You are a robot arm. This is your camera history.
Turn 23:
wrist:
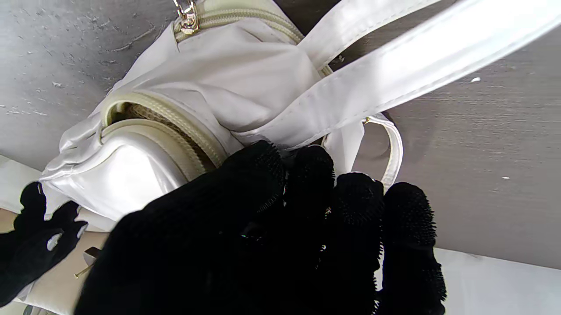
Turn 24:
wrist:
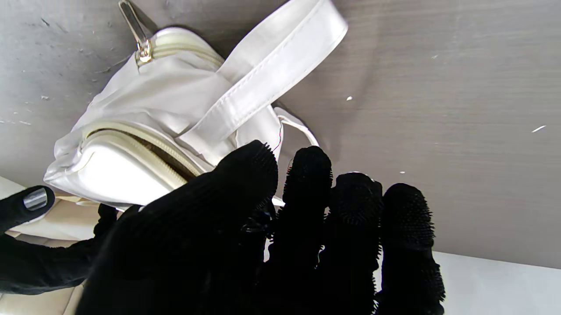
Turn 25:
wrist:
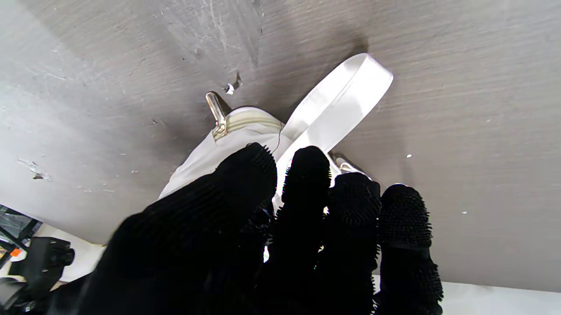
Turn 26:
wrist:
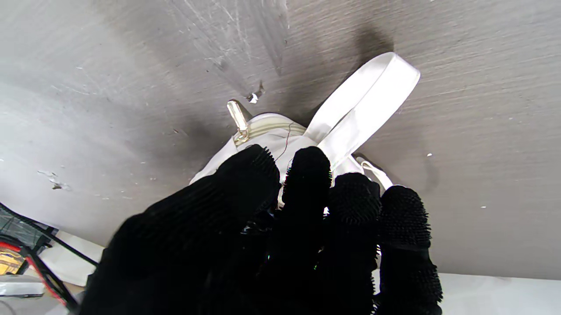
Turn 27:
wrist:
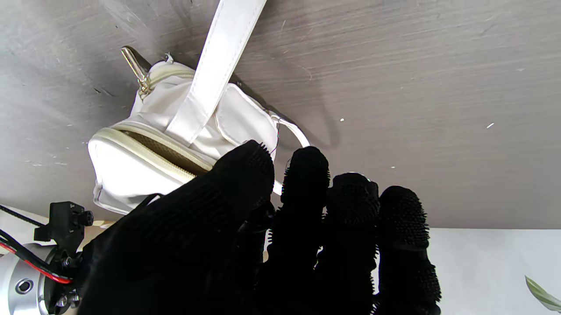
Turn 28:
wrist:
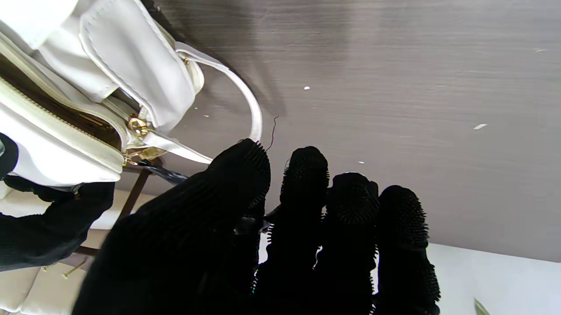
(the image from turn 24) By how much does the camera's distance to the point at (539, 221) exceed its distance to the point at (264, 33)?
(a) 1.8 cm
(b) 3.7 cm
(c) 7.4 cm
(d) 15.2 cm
(d) 15.2 cm
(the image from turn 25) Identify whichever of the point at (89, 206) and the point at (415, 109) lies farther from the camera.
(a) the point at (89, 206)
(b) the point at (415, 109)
(a) the point at (89, 206)
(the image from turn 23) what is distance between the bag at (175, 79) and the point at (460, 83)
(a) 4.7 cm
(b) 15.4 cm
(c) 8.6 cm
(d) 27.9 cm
(b) 15.4 cm
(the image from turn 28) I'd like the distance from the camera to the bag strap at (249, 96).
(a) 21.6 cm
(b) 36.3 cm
(a) 21.6 cm
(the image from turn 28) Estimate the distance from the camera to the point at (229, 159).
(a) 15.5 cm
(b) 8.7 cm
(b) 8.7 cm
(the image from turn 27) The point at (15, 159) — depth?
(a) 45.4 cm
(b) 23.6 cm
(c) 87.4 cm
(a) 45.4 cm
